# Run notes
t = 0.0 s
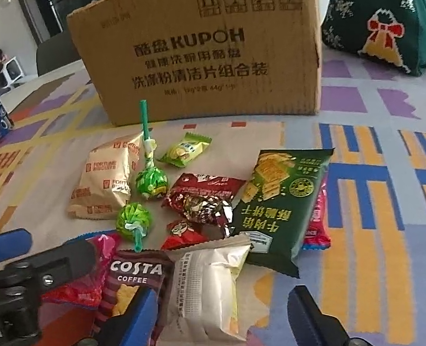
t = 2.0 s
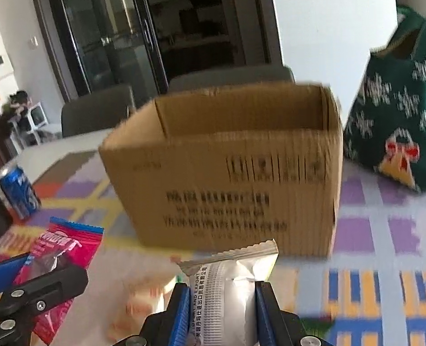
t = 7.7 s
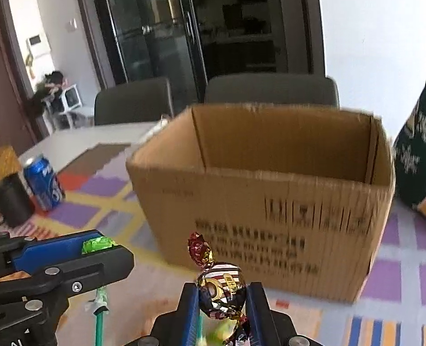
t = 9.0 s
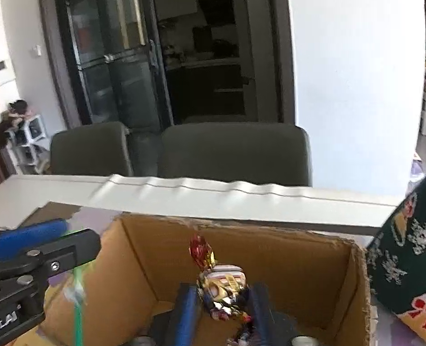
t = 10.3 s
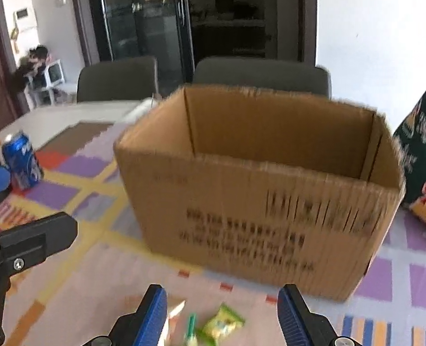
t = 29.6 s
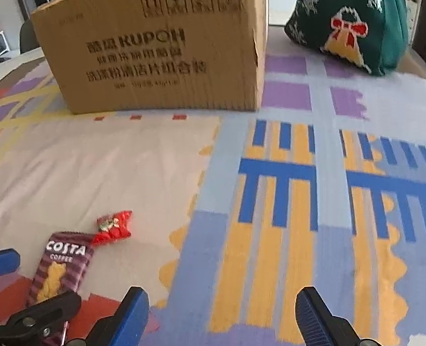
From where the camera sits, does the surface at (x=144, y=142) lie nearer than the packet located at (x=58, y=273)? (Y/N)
N
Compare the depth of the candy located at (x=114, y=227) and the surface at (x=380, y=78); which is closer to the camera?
candy located at (x=114, y=227)
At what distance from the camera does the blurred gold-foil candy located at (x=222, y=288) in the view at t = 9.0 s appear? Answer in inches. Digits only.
4.4
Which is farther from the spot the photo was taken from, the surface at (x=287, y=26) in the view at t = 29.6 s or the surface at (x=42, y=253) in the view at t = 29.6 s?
surface at (x=287, y=26) in the view at t = 29.6 s
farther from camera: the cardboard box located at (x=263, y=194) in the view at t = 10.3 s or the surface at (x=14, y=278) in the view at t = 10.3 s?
surface at (x=14, y=278) in the view at t = 10.3 s
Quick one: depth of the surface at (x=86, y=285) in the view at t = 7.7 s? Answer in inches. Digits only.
4.2
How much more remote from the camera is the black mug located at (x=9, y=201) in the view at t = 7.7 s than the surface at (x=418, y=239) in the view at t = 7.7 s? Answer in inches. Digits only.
7.3
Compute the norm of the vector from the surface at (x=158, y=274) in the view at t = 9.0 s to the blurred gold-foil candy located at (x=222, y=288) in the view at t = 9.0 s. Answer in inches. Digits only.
8.4
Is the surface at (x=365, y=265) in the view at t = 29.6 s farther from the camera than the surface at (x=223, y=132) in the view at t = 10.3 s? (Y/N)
N
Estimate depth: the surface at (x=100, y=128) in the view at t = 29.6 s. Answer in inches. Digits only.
11.2
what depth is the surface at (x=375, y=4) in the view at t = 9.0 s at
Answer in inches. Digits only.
33.6
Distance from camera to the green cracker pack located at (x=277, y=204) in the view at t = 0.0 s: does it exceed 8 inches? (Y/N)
N
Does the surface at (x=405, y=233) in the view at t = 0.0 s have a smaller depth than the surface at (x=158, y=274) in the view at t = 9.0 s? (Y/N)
Y
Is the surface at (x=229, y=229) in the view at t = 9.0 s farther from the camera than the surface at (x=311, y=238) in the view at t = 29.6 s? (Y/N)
Y
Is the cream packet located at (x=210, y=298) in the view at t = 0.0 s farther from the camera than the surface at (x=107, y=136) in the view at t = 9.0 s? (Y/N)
N
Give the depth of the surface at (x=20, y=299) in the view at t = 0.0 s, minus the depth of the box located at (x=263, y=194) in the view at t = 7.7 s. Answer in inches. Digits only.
-5.2
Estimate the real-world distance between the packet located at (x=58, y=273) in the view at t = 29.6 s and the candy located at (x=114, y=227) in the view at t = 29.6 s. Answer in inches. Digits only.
2.0
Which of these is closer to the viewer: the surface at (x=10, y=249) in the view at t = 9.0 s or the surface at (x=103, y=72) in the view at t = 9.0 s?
surface at (x=10, y=249) in the view at t = 9.0 s
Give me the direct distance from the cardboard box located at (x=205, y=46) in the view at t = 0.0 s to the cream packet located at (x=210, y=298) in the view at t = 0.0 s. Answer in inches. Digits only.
7.8
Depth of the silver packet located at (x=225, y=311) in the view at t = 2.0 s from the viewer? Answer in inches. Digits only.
3.9
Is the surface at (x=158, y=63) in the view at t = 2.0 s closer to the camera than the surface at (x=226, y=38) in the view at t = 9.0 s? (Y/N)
Y
